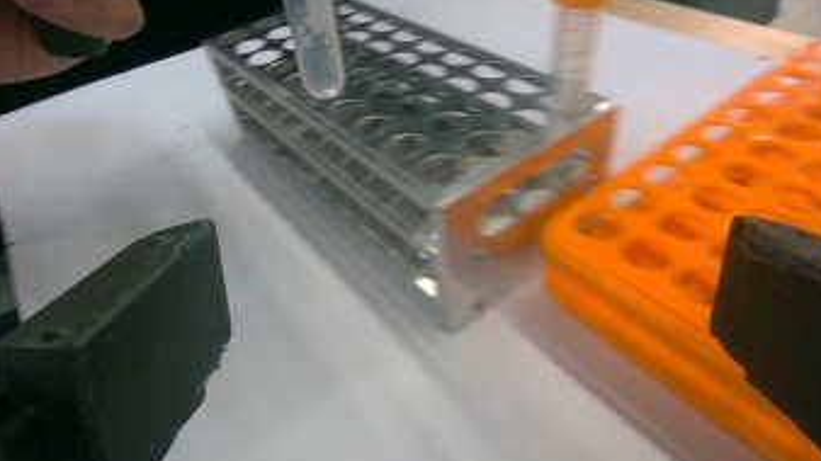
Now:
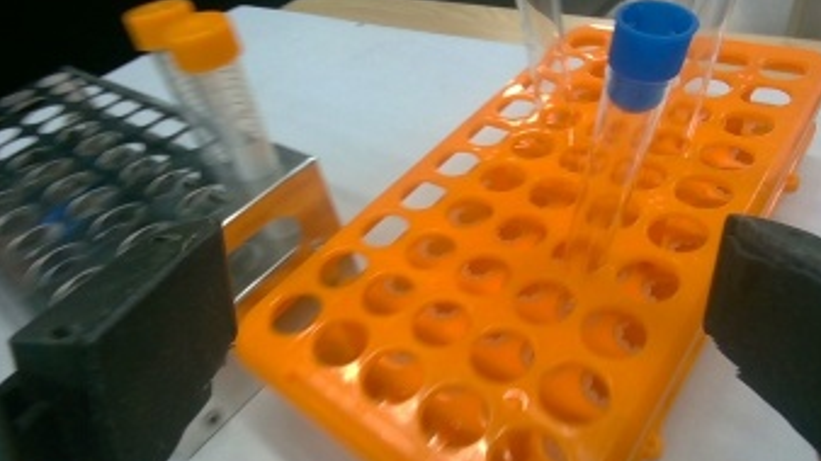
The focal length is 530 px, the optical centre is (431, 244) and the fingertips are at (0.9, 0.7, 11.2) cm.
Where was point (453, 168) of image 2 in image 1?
[716, 136]
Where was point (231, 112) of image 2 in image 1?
[564, 51]
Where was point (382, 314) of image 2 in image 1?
[681, 237]
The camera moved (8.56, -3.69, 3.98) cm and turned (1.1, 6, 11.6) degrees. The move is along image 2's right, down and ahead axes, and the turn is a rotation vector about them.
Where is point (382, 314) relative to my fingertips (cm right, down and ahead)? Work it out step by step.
In image 1: (681, 237)
Lens distortion: small
Without the rotation = (681, 237) rotated by (-1.1, -6, -11.6) degrees = (611, 205)
Parallax in x = 611 - 382 = 229 px
Pixels from centre = 611 - 431 = 180 px
Depth = (focal length * move right - pixels from centre * move ahead) / parallax = (530 * 8.56 - 180 * 3.98) / 229 = (4536.8 - 716.4) / 229 = 3820.4 / 229 = 16.7 cm
Right of the camera = (x - centre x) * depth / focal length = (382 - 431) * 16.7 / 530 = -1.5 cm
Down from the camera = (y - centre y) * depth / focal length = (314 - 244) * 16.7 / 530 = 2.2 cm
From the fingertips = (right, down, depth) - fingertips = (-1.5, 2.2, 16.7) - (0.9, 0.7, 11.2) = (-2.4, 1.5, 5.5) cm
Between the fingers? no
